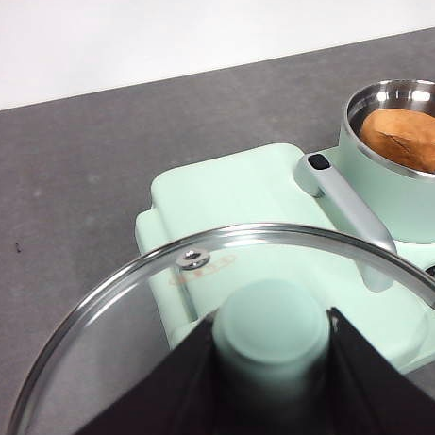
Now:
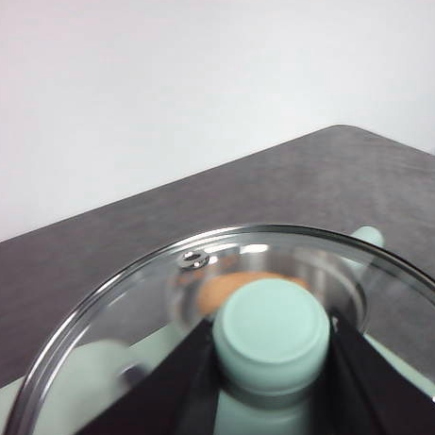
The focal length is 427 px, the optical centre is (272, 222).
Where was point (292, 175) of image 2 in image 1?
out of view
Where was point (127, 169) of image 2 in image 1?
[299, 27]
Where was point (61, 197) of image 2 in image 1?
[243, 44]
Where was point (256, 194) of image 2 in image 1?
[411, 70]
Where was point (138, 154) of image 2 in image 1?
[311, 13]
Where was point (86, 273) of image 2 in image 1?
[259, 109]
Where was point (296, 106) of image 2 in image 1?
out of view
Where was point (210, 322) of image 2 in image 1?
on the gripper
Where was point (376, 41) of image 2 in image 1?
out of view
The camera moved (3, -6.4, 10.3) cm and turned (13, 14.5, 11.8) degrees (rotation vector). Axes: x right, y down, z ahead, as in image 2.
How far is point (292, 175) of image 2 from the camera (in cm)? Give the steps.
Match in image 1: out of view, so can't triangulate
Depth by eye ~ 79.6 cm
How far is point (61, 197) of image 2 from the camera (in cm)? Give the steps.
Match in image 1: (243, 44)
Lens distortion: small
Without the rotation = (243, 44) rotated by (-13, -14.5, -11.8) degrees = (109, 163)
Disparity in x = 109 - 61 = 48 px
Pixels from centre = 109 - 272 = -163 px
Depth = (focal length * move right - pixels from centre * move ahead) / disparity = (427 * 3 - (-163) * 10.3) / 48 = (1281 - (-1678.9)) / 48 = 2959.9 / 48 = 61.7 cm
